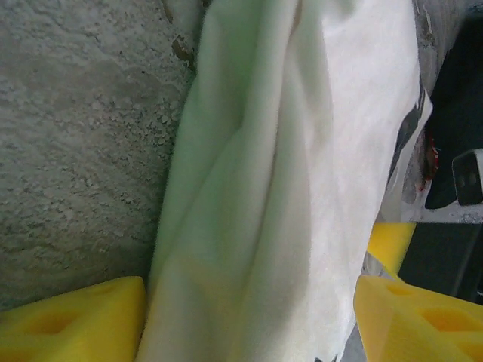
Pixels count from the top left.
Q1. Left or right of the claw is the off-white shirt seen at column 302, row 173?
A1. Right.

